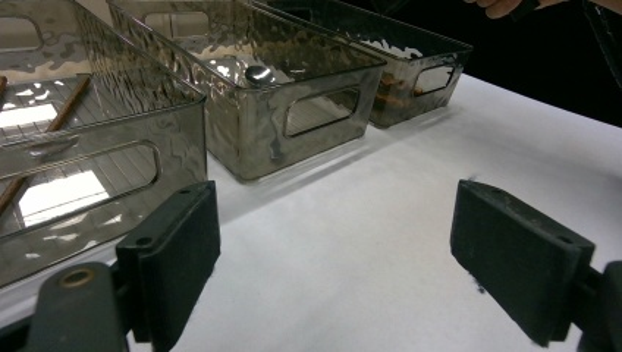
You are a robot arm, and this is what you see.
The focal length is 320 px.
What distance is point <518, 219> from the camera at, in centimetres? Looks like 7.4 centimetres.
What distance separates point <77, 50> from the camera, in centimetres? 33.7 centimetres.
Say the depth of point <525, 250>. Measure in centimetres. Maybe 7.2 centimetres.
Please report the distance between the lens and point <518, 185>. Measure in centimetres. Roughly 29.6 centimetres.
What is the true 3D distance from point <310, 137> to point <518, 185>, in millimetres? Estimated: 202 millimetres.
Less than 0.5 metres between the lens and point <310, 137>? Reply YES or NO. YES
